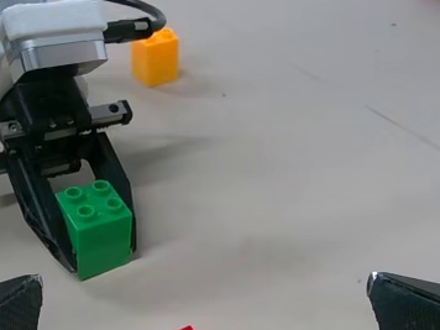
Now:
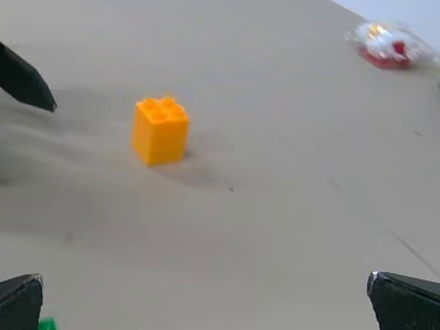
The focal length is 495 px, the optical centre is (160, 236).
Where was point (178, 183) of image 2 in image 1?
[176, 97]
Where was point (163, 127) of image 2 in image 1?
[156, 51]
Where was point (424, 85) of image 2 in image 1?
out of view
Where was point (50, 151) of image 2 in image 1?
hidden
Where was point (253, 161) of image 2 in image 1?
[241, 70]
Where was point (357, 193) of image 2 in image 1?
[337, 83]
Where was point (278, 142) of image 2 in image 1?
[262, 52]
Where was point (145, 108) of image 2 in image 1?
hidden
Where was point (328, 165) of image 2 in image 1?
[309, 63]
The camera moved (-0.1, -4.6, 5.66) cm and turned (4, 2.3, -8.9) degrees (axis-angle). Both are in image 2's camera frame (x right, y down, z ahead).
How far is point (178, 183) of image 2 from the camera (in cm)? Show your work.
Same point in image 1: (176, 97)
Lens distortion: small
With the camera's turn undone = (176, 97) rotated by (-4, -2.3, 8.9) degrees = (174, 136)
Parallax in y = 136 - 183 = -47 px
Pixels from centre = 136 - 236 = -100 px
Depth = (focal length × move down - pixels from centre × move ahead) / parallax = (495 × (-4.6) - (-100) × 5.66) / (-47) = (-2277 - (-566)) / (-47) = -1711 / (-47) = 36.4 cm
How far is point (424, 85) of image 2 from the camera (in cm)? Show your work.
Same point in image 1: out of view, so can't triangulate
Depth ≈ 58.4 cm
